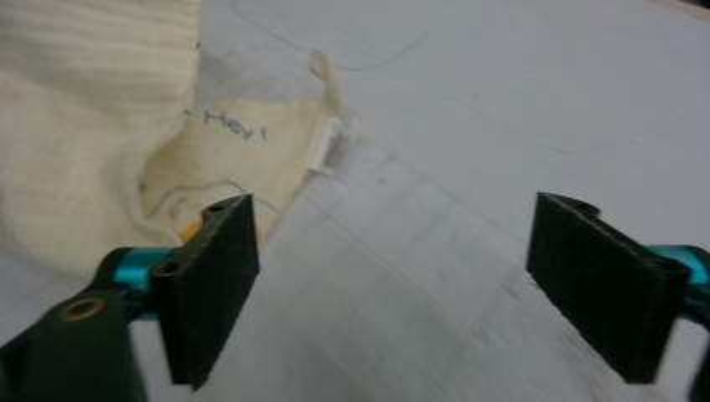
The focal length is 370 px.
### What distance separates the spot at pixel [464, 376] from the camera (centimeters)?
roughly 12.7 cm

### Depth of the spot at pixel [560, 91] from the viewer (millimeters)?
roughly 218 mm

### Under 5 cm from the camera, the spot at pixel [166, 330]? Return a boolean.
false

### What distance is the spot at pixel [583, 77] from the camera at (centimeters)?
roughly 22.5 cm

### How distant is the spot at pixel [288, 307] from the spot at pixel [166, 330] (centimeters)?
roughly 8.1 cm

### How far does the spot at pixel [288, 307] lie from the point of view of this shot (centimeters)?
roughly 14.0 cm

